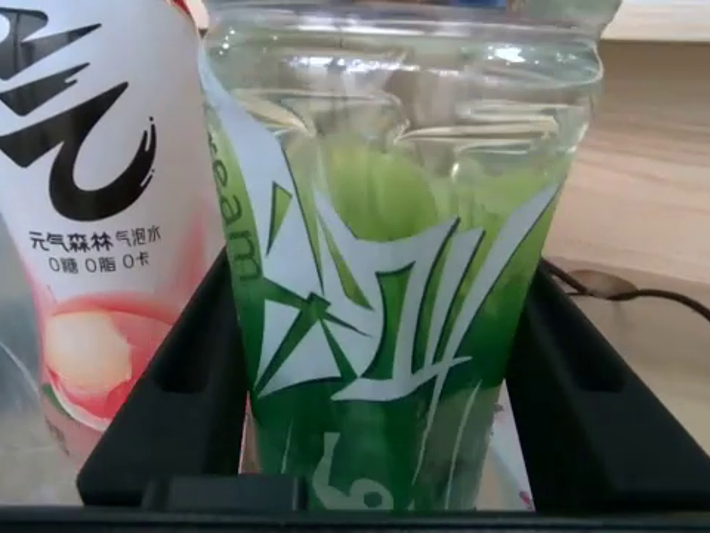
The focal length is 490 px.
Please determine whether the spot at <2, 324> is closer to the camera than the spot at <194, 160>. nope
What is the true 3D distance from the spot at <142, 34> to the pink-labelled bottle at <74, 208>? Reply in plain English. I get 4.8 centimeters.
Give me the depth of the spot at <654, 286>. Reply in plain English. 35.6 centimeters, roughly.
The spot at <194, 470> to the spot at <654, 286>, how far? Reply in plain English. It comes to 37.8 centimeters.
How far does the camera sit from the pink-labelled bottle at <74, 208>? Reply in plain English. The depth is 12.3 centimeters.
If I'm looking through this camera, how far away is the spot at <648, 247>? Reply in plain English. I'd estimate 37.1 centimeters.
